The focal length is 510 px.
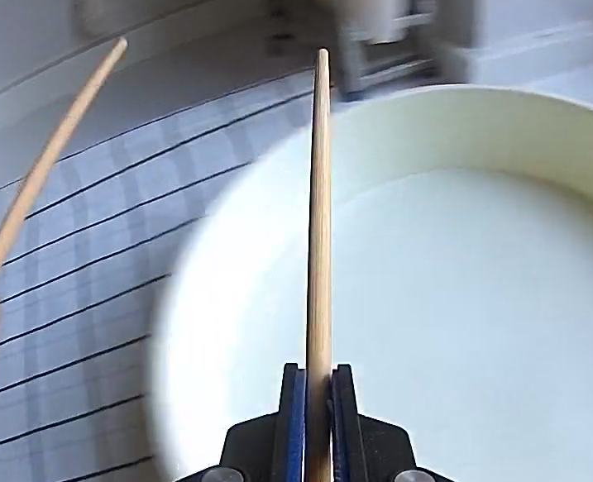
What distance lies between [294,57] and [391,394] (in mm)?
354

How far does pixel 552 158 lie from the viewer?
27.7 centimetres

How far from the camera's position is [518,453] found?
195 millimetres

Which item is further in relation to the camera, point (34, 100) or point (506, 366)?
point (34, 100)

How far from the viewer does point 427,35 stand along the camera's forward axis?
1.280ft

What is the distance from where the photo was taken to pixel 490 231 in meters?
0.27

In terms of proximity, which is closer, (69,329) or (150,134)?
(69,329)

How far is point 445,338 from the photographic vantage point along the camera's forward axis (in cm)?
23.8

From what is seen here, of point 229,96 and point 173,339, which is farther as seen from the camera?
point 229,96

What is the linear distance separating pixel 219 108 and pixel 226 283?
184 millimetres

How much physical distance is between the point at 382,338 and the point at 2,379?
0.26m

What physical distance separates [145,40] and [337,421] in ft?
1.75

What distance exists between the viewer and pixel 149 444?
0.26 m

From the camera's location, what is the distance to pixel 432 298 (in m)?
0.25

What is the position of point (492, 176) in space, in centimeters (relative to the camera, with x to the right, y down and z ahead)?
(12.0, -4.1, 29.7)

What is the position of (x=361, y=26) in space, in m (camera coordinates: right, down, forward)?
(0.046, -0.155, 0.341)

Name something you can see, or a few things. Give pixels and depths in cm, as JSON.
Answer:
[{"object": "checked cloth", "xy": [80, 282], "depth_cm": 34.0}]

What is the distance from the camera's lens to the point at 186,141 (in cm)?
38.7
